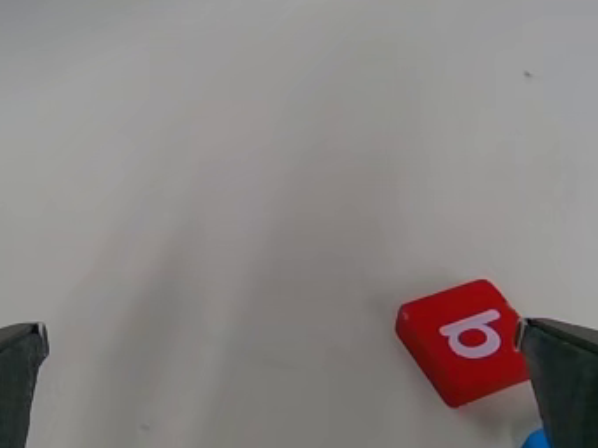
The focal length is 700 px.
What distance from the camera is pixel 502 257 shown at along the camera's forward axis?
0.747 ft

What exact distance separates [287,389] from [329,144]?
0.378 feet

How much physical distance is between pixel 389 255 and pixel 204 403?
0.08m

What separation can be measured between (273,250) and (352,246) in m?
0.03

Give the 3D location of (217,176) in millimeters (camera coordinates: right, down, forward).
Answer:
(-30, -17, 256)

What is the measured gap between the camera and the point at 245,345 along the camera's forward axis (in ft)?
0.64

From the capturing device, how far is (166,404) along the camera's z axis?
0.588ft

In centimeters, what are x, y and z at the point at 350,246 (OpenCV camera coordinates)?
(1.7, 0.8, 22.9)

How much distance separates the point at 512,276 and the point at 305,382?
78mm

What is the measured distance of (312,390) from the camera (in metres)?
0.18

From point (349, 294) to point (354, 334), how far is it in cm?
1.6

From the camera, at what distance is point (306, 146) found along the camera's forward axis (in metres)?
0.27

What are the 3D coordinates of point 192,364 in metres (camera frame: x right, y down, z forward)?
(-0.030, 0.039, 0.190)

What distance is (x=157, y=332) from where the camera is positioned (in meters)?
0.20

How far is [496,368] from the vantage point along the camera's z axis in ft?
0.61

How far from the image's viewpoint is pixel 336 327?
8.00 inches

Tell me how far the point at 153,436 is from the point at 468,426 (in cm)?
8.2

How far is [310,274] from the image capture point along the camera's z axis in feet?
0.72
